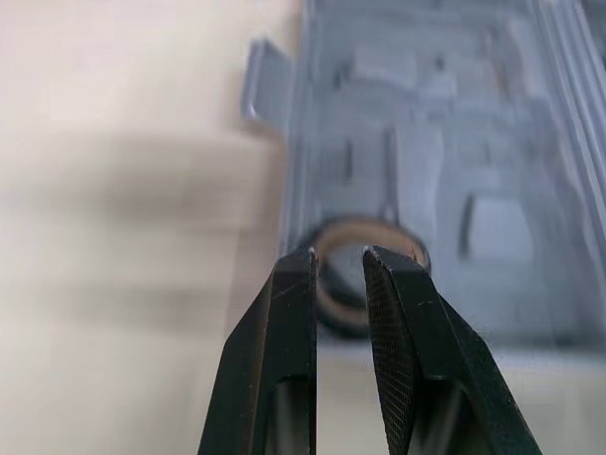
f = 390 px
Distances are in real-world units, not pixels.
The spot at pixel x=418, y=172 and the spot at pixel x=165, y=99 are 0.118 meters apart.
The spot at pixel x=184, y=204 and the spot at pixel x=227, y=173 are 0.022 meters apart.
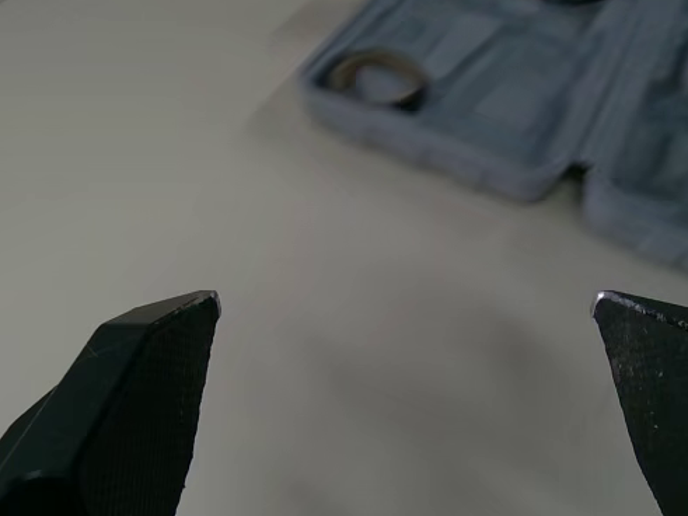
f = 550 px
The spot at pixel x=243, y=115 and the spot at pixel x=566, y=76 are 0.152 meters apart.
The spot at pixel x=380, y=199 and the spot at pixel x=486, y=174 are 0.042 meters apart.
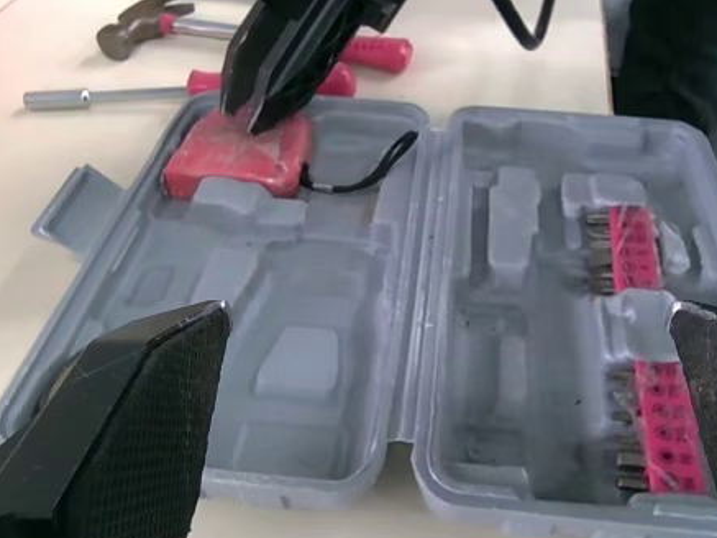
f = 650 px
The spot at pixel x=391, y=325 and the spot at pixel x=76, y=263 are 0.135 meters apart.
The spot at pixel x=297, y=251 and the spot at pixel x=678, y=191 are 0.170 meters apart.
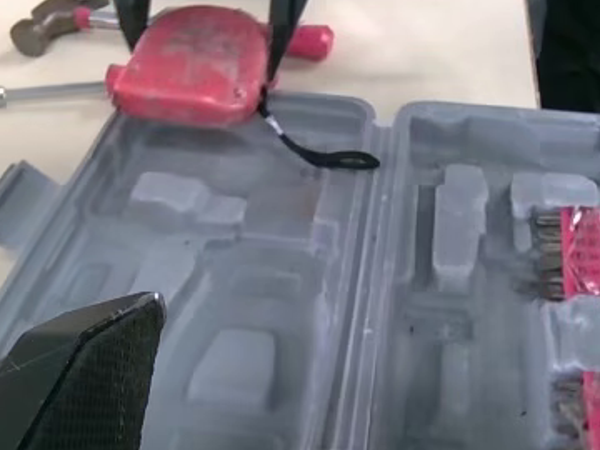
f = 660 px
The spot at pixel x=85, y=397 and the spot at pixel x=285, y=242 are 0.192 meters apart.
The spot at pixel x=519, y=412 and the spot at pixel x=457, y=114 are 0.142 meters apart.
